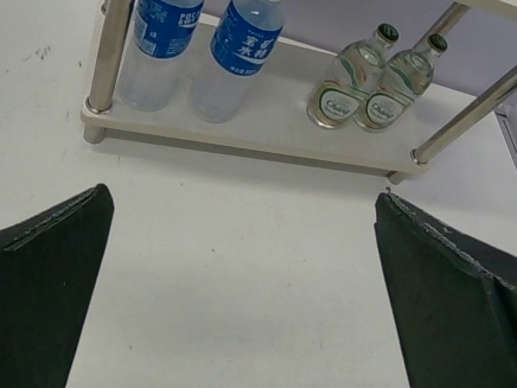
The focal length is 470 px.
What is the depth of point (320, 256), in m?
0.614
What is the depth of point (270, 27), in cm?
46.8
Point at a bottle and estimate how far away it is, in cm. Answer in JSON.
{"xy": [250, 27], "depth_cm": 46.2}
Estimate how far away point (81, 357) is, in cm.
45.0
